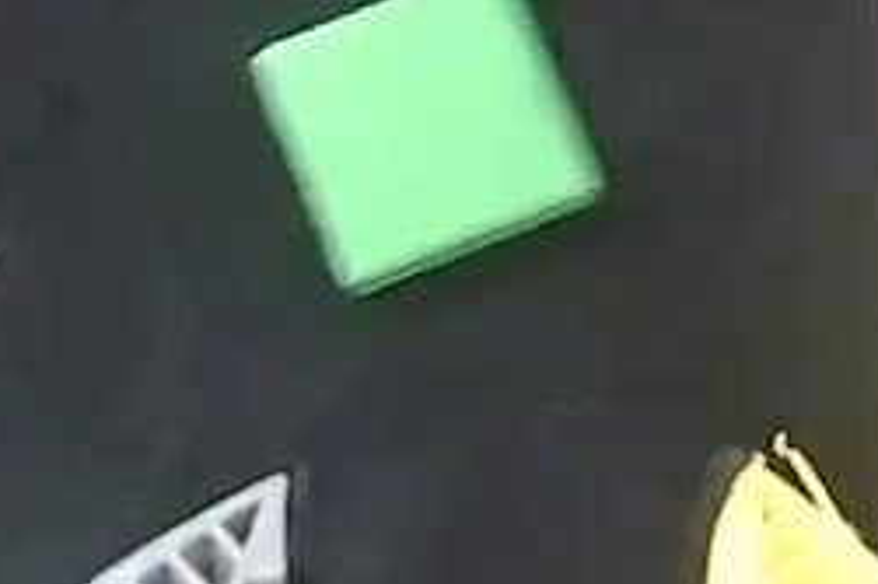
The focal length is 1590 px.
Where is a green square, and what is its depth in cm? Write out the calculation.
Position in the image: (421, 113)
Endpoints: (295, 178), (555, 74)
Apparent size = √((555 − 295)² + (178 − 74)²) = 280 px
Actual size ≈ 3.7 cm
Depth = focal length × actual size ÷ apparent size = 1590 × 3.7 ÷ 280 = 21.0 cm
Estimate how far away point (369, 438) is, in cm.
21.2
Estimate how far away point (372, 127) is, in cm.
20.9
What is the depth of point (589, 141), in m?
0.217
